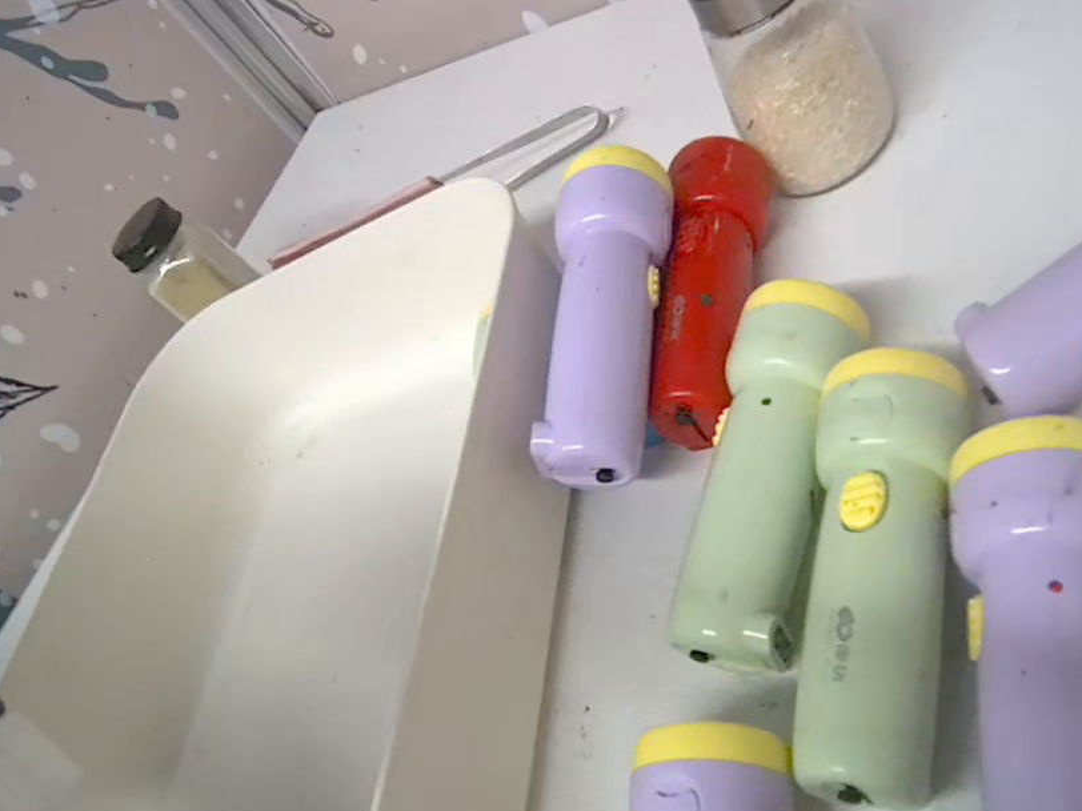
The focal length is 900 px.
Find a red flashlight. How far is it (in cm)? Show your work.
Pixel: (721, 176)
Edges: (698, 449), (726, 138)
Span in the image = sqrt((726 - 698)^2 + (449 - 138)^2) = 312 px
Real span ≈ 12.4 cm
Distance from the camera = focal length * real span / span in the image = 900 * 12.4 / 312 = 35.8 cm
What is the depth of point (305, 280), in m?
0.46
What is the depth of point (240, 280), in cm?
54.9
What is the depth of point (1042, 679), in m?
0.21
